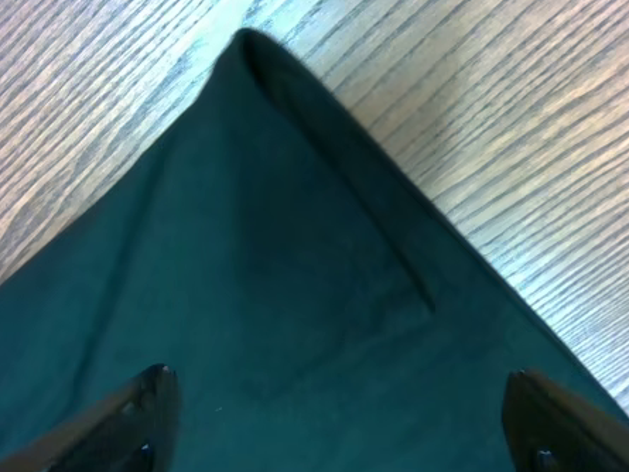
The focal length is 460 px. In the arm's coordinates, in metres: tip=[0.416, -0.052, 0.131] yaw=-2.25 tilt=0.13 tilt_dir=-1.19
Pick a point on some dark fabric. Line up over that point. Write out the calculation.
Dark fabric: pixel (265, 267)
Where the gripper would land: (325, 209)
Gap right in the image ≈ -0.030 m
Gap up in the image ≈ -0.030 m
Image right, in the arm's axes = (cos(yaw), sin(yaw)) = (cos(-2.25), sin(-2.25)) = (-0.628, -0.778)
Image up, in the arm's axes = (-sin(yaw), cos(yaw)) = (0.778, -0.628)
Move = gap right · image right + gap up · image up = -0.030 · (-0.628, -0.778) + (-0.030) · (0.778, -0.628) = (-0.005, 0.042) m
Goal = tip + move = (0.416, -0.052) + (-0.005, 0.042) = (0.411, -0.010) m
Distance to move = √((-0.005)² + 0.042²) = 0.042 m
Lined up before moving (within 0.02 m)? 0.042 ≥ 0.02, so no
